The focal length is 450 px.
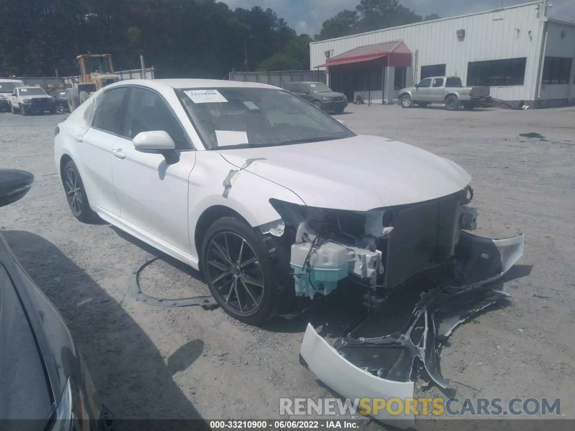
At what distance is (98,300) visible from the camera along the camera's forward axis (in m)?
3.78

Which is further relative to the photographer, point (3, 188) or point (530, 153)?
point (530, 153)

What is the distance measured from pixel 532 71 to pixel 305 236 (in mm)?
27578

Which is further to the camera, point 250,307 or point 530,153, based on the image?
point 530,153

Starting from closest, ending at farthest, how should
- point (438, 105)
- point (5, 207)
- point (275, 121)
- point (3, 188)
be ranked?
1. point (3, 188)
2. point (275, 121)
3. point (5, 207)
4. point (438, 105)

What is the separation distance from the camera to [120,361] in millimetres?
3008

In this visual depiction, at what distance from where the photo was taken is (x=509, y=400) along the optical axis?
8.57 ft

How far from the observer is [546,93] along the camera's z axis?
1043 inches

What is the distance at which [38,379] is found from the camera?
1.55 m

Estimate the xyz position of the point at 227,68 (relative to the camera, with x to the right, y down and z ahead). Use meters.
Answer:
(-9.04, -22.21, 68.06)

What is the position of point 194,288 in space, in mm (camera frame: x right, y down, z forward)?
(-812, 640, 3936)

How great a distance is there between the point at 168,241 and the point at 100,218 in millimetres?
2224

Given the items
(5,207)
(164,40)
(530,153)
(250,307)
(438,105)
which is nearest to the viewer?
(250,307)

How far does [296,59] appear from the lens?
66438mm

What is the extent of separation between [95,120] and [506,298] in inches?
172

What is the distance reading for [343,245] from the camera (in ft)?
9.21

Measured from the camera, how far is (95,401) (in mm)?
1790

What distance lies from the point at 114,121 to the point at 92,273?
1508 millimetres

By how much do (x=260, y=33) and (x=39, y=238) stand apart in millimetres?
81184

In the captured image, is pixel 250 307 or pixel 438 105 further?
pixel 438 105

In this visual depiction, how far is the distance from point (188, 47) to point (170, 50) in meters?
3.42

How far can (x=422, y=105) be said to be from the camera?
1096 inches

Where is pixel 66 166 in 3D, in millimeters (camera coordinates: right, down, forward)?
(-2648, -590, 5410)
